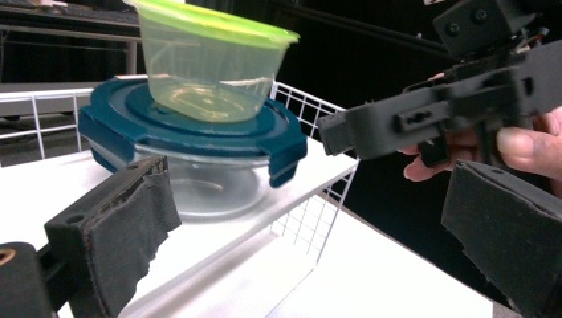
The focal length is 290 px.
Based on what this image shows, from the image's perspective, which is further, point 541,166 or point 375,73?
point 375,73

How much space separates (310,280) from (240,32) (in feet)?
1.25

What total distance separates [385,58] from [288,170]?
1.11 meters

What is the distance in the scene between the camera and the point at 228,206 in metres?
0.21

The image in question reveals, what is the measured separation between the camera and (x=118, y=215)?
69 mm

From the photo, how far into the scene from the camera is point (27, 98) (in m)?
0.20

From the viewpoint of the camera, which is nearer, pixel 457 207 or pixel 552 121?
pixel 457 207

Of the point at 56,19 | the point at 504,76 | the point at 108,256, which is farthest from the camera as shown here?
the point at 56,19

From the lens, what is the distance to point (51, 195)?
195 millimetres

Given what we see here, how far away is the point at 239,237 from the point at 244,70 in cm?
11.2

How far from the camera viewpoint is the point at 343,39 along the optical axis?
1243 mm

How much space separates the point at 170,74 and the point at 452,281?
560mm

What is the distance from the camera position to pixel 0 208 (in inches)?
6.94

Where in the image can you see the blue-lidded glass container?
(192, 141)

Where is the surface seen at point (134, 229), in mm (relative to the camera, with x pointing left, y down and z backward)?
(39, 19, -76)

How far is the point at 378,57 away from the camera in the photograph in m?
1.16

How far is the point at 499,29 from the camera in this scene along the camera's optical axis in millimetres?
155

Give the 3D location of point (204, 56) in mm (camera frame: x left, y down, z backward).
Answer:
(43, -58, -160)
